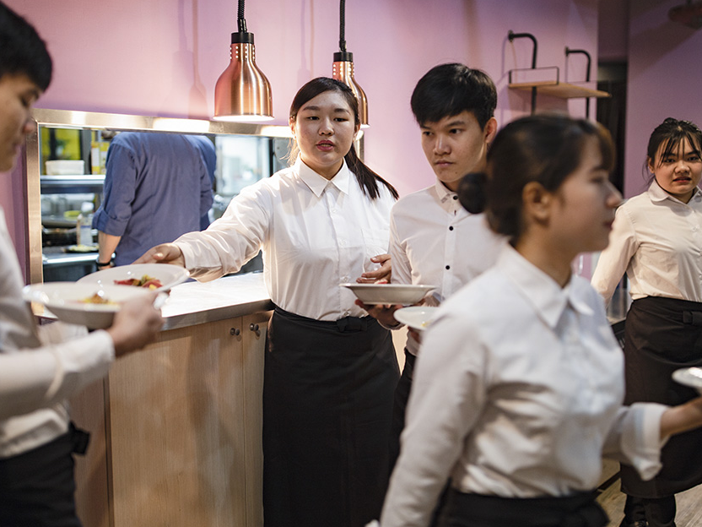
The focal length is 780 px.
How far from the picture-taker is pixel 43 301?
1.47 m

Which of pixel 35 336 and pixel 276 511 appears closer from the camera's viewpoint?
pixel 35 336

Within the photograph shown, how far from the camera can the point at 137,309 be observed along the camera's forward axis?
1.37 metres

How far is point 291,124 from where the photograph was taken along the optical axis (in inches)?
101

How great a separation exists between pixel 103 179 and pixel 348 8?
1606mm

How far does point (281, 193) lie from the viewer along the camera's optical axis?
250 centimetres

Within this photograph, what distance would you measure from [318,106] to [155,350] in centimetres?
89

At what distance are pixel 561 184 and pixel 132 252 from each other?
6.14ft

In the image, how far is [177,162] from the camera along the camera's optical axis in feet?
9.27

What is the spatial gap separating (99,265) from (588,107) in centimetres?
435

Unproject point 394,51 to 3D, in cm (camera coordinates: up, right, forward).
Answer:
(109, 22, 400)

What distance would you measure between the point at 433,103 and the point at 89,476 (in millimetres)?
1334

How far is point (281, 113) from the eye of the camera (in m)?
3.33

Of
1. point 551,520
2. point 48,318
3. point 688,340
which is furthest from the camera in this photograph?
point 688,340

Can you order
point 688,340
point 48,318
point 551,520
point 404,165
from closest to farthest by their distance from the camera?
point 551,520, point 48,318, point 688,340, point 404,165

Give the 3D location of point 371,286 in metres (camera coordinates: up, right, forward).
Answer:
(-0.06, 0.05, 1.90)

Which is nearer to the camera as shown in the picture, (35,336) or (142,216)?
(35,336)

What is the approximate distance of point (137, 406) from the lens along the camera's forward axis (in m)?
2.17

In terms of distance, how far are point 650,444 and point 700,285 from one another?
1.50m

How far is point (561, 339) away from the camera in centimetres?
122

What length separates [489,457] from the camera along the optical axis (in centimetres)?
121

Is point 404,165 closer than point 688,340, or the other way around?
point 688,340

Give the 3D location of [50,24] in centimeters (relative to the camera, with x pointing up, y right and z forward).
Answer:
(72, -90, 237)
